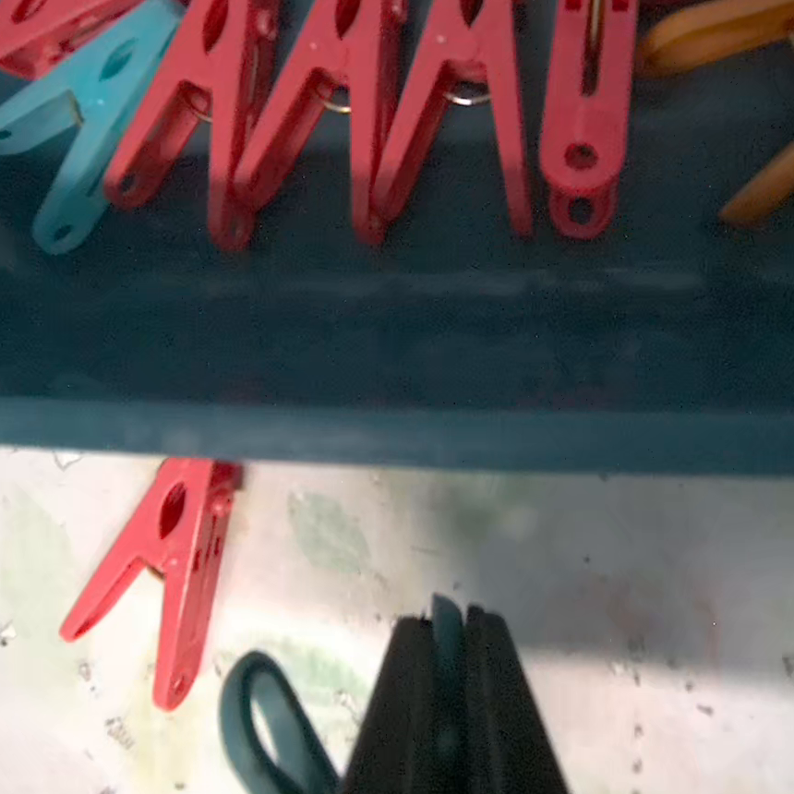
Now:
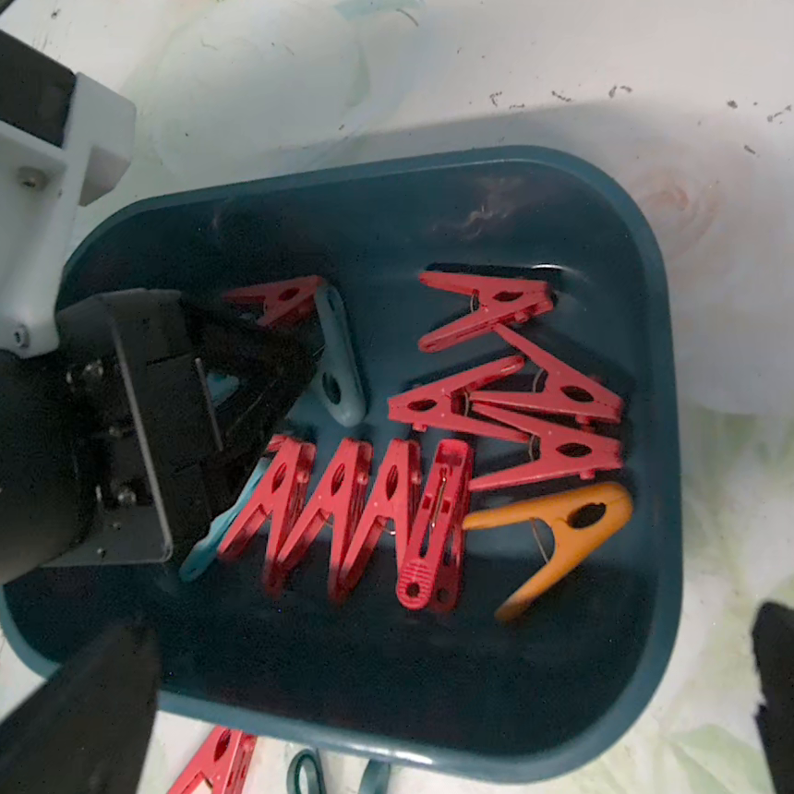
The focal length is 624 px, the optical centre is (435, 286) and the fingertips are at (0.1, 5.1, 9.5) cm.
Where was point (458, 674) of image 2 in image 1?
[637, 331]
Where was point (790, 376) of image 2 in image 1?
out of view
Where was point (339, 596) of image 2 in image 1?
[373, 231]
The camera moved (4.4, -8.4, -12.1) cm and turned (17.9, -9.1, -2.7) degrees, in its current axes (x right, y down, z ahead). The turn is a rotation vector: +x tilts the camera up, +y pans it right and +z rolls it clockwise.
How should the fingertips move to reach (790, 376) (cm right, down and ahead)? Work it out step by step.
Same point in image 1: out of view, so can't triangulate
Estimated depth: about 21.5 cm
Right of the camera: about 12.2 cm
Down from the camera: about 2.9 cm
Offset = (right, down, depth) - fingertips = (12.2, 2.9, 21.5) - (0.1, 5.1, 9.5) = (12.1, -2.2, 12.0) cm
If I closed now, would that point be between the fingertips? no
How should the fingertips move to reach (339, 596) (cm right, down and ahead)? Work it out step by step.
Same point in image 1: (373, 231)
Lens distortion: small, but non-square pixels can throw off triangulation
Estimated depth: about 24.1 cm
Right of the camera: about -3.7 cm
Down from the camera: about 11.2 cm
Offset = (right, down, depth) - fingertips = (-3.7, 11.2, 24.1) - (0.1, 5.1, 9.5) = (-3.8, 6.1, 14.6) cm
If I closed now, would that point be between the fingertips? no
